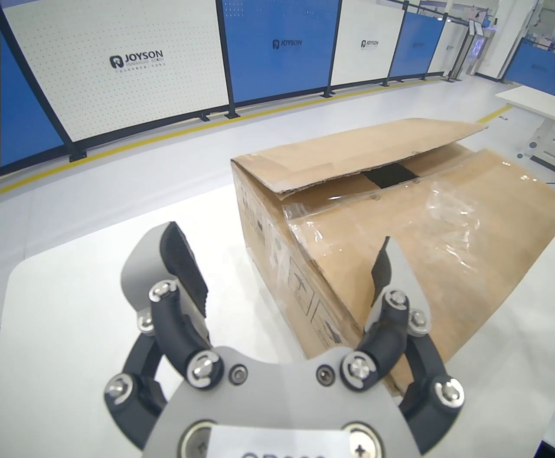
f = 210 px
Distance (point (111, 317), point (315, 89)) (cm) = 322
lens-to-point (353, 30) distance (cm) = 242
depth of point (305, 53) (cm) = 231
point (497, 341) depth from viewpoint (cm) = 25
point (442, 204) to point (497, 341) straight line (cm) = 24
